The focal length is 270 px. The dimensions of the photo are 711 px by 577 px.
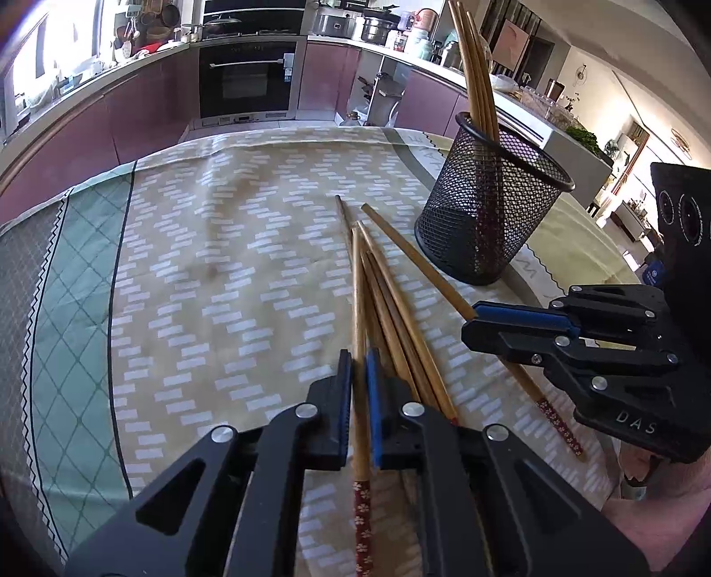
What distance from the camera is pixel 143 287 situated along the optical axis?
12.9 cm

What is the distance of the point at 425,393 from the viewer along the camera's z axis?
127 mm

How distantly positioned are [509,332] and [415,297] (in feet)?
0.226

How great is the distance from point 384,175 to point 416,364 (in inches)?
7.30

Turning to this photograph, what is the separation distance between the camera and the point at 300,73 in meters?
1.648

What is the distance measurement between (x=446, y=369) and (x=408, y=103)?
136.1 cm

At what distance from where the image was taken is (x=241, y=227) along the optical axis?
0.569ft

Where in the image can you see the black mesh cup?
(484, 208)

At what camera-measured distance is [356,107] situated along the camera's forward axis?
168.5 centimetres

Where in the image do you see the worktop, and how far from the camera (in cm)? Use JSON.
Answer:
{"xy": [200, 266], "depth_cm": 14.7}

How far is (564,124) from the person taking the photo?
639 millimetres

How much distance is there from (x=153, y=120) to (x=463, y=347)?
5.399ft

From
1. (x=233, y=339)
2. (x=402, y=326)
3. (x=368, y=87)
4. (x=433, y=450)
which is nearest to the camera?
(x=433, y=450)

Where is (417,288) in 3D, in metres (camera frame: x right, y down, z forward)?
(0.038, 0.001, 0.173)

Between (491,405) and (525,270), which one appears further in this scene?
(525,270)

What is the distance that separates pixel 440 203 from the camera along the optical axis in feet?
0.567

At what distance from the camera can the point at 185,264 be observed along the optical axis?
0.476ft

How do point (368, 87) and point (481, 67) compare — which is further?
point (368, 87)

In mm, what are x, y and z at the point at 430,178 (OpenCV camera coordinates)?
(77, -115, 266)
